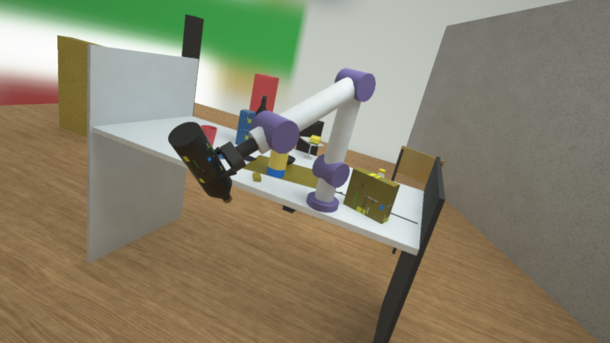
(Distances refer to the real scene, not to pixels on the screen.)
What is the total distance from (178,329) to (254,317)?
0.403 meters

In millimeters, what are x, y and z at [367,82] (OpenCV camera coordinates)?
(227, -326, 1176)

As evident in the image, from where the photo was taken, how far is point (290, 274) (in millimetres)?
2251

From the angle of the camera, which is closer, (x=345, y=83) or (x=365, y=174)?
(x=345, y=83)

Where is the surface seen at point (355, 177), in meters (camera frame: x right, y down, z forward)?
(0.218, 0.028, 1.387)

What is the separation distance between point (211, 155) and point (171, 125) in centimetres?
129.4

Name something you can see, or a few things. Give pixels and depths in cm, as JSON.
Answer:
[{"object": "bottle", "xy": [201, 159], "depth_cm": 85.8}, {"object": "box", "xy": [244, 125], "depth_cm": 189.5}]

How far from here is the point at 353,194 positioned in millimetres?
1403

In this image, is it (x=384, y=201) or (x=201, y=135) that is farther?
(x=384, y=201)

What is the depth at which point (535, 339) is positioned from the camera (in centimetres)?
218.2

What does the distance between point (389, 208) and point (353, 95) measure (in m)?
0.485

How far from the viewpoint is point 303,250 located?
2.568 metres

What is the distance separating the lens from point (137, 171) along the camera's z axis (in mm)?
2056

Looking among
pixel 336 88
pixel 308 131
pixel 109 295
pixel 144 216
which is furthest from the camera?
pixel 308 131

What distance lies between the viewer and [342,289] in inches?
87.52

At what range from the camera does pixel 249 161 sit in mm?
1702

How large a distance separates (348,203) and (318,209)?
0.176 meters

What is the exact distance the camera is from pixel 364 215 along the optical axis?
1381 millimetres
